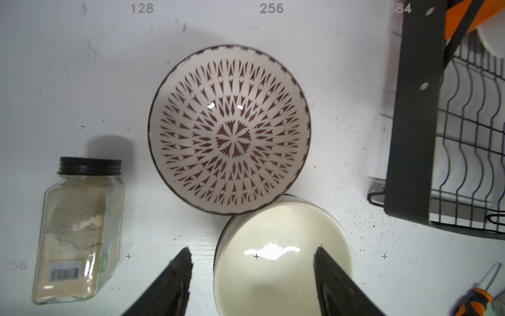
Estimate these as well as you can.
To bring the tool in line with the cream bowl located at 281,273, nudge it right.
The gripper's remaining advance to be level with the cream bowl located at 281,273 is five centimetres.
